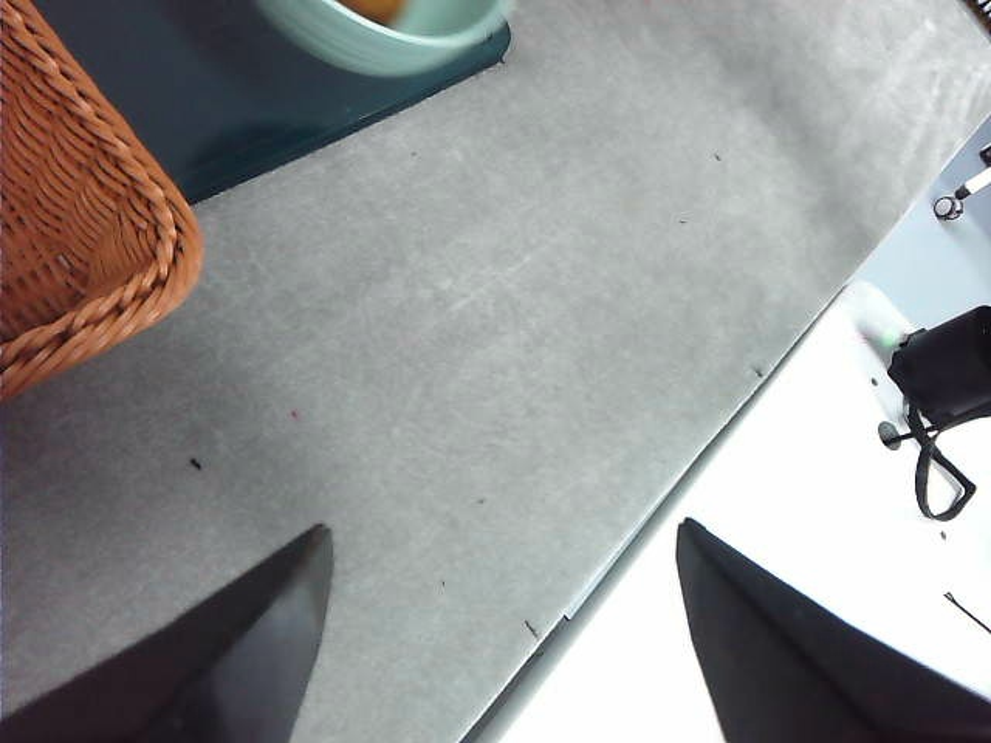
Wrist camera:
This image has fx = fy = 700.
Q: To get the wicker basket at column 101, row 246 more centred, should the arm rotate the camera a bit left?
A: Yes.
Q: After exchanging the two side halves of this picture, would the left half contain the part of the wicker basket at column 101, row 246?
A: No.
